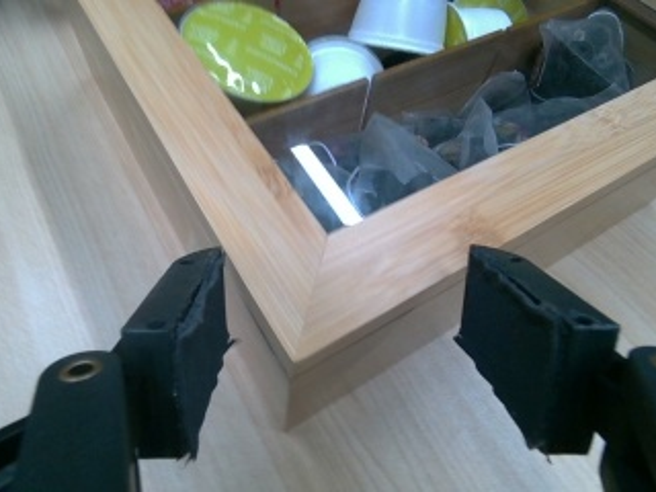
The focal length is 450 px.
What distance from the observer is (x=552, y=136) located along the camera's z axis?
0.142m

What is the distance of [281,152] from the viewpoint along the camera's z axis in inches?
6.32

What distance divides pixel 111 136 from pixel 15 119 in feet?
0.177

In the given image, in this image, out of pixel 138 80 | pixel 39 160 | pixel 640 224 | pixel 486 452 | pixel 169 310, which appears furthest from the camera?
pixel 640 224

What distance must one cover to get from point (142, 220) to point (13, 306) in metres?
0.063

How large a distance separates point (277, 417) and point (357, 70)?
14.2 cm

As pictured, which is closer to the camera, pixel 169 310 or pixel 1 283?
pixel 169 310

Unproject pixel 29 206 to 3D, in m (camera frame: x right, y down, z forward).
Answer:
(-0.141, -0.019, 0.203)

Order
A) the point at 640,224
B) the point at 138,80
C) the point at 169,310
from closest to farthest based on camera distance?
1. the point at 169,310
2. the point at 138,80
3. the point at 640,224

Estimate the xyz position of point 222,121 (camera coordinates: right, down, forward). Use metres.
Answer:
(-0.032, -0.037, 0.133)

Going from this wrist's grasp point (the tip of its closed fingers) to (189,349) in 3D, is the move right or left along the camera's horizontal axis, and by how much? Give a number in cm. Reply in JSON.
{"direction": "left", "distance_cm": 2.5}

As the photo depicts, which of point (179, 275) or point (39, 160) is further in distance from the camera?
point (39, 160)

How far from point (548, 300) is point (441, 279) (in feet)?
0.076

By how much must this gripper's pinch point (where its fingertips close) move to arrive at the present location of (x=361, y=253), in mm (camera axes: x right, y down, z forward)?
(5, -5, 0)

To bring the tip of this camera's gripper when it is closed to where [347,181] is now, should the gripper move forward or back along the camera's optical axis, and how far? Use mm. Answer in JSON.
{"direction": "forward", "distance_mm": 39}

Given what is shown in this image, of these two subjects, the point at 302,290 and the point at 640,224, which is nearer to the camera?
the point at 302,290

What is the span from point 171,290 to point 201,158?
2.32 inches

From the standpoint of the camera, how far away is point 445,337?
192mm

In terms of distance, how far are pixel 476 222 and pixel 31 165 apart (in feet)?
0.700

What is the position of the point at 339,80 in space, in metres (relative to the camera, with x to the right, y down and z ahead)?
(0.004, -0.067, 0.182)

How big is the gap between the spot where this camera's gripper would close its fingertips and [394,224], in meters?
0.019

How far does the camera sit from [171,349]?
0.065m

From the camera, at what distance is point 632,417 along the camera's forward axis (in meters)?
0.063

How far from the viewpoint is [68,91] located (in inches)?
9.55

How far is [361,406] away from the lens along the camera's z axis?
0.173 meters

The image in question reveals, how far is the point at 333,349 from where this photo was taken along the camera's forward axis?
0.105m

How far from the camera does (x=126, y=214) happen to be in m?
0.206
